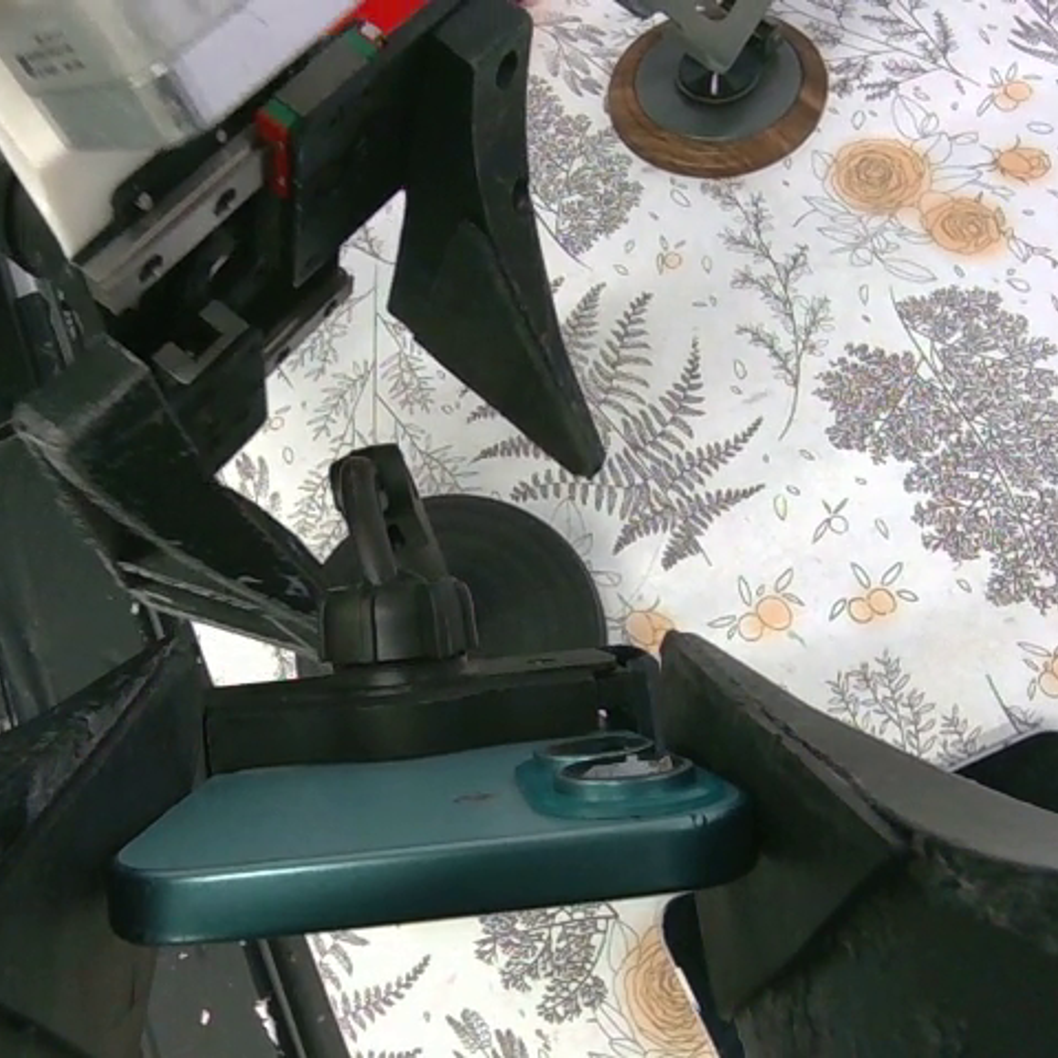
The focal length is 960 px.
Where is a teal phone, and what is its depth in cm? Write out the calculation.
Pixel: (534, 825)
Endpoints: (112, 869), (746, 802)
Apparent size = √((746 - 112)² + (869 - 802)²) = 638 px
Real size ≈ 6.7 cm
Depth = focal length × real size / apparent size = 960 × 6.7 / 638 = 10.1 cm
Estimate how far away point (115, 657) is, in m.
0.375
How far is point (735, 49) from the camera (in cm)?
35.6
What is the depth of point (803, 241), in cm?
39.1
